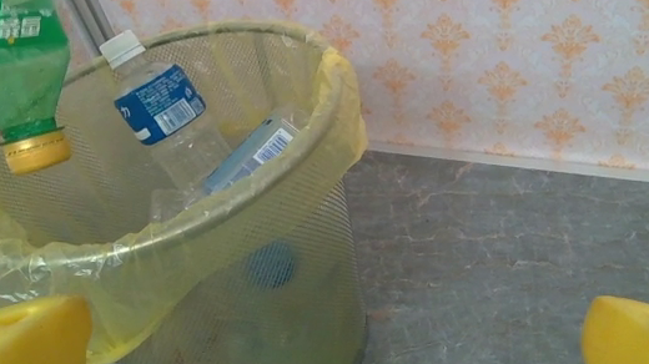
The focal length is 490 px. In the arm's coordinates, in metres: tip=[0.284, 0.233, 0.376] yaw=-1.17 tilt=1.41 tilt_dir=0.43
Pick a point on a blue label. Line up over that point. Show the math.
Blue label: at (164, 104)
Going straight down, the gripper lands: below the image
Offset right in the image ≈ -0.161 m
Offset up in the image ≈ 0.280 m
Image right, in the arm's axes = (cos(yaw), sin(yaw)) = (cos(-1.17), sin(-1.17)) = (0.390, -0.921)
Image up, in the arm's axes = (-sin(yaw), cos(yaw)) = (0.921, 0.390)
Move = offset right × image right + offset up × image up = -0.161 × (0.390, -0.921) + 0.280 × (0.921, 0.390) = (0.195, 0.257) m
Target = tip + move = (0.284, 0.233) + (0.195, 0.257) = (0.479, 0.490) m
Length of the move = √(0.195² + 0.257²) = 0.323 m
Already lined up (within 0.02 m)? 0.323 ≥ 0.02, so no
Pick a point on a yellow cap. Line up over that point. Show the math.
Yellow cap: at (34, 153)
Going straight down, the gripper lands: below the image
Offset right in the image ≈ -0.169 m
Offset up in the image ≈ 0.144 m
Image right, in the arm's axes = (cos(yaw), sin(yaw)) = (cos(-1.17), sin(-1.17)) = (0.390, -0.921)
Image up, in the arm's axes = (-sin(yaw), cos(yaw)) = (0.921, 0.390)
Move = offset right × image right + offset up × image up = -0.169 × (0.390, -0.921) + 0.144 × (0.921, 0.390) = (0.067, 0.212) m
Target = tip + move = (0.284, 0.233) + (0.067, 0.212) = (0.351, 0.445) m
Length of the move = √(0.067² + 0.212²) = 0.222 m
Already lined up (within 0.02 m)? 0.222 ≥ 0.02, so no
